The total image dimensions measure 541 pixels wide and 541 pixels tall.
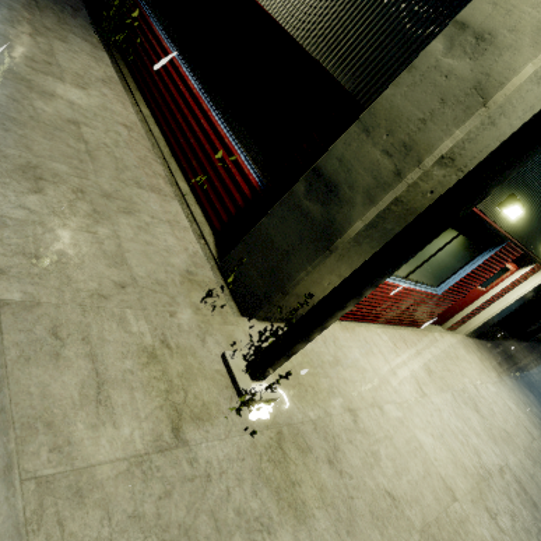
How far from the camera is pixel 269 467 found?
394 centimetres

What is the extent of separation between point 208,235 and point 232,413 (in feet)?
9.04

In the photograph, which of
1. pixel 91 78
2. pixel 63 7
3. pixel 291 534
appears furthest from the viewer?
pixel 63 7

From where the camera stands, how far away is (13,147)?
4236 millimetres

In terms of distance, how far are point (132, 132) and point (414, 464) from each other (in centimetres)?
576

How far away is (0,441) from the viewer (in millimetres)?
2522

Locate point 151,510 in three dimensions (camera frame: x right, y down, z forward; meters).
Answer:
(-0.77, 1.51, 2.95)

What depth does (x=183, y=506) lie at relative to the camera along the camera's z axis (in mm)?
3136

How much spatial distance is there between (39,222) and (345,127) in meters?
3.43

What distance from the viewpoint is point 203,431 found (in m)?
3.68

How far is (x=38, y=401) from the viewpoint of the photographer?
2844mm

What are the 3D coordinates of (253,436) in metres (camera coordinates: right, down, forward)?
(-0.16, 1.39, 3.94)

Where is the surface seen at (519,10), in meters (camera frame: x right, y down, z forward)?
(2.18, -2.30, 3.92)

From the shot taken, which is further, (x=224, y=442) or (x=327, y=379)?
(x=327, y=379)

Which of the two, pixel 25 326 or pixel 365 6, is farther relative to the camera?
pixel 365 6

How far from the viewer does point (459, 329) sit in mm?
11666

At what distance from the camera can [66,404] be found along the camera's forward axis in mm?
2969

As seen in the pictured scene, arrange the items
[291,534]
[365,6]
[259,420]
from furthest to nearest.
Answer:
[365,6]
[259,420]
[291,534]

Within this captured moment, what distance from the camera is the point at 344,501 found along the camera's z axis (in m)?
4.36

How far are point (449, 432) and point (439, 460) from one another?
3.05 ft

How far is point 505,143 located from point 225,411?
3054 mm

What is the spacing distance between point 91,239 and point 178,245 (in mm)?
1200
